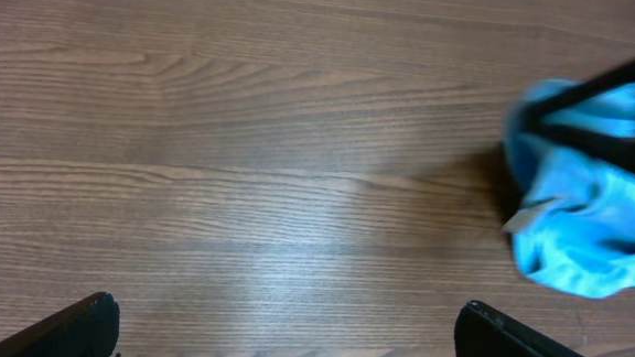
the dusty blue garment located at (573, 226) side-to-side offset - 10.7 in to the right
the dusty blue garment located at (573, 226) range from camera - 13.4 in
